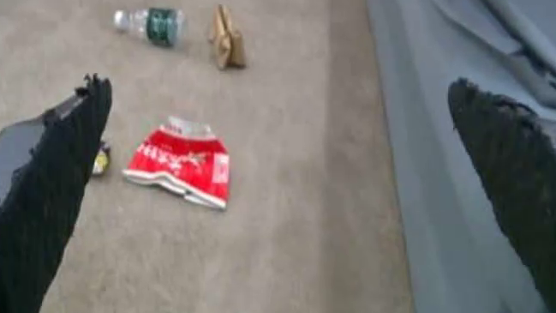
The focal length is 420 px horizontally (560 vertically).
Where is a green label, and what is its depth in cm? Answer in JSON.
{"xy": [160, 19], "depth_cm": 95.1}
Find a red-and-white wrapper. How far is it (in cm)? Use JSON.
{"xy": [183, 159], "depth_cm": 67.5}
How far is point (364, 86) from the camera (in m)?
0.958
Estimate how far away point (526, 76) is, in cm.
33.6
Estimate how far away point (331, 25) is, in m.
1.179
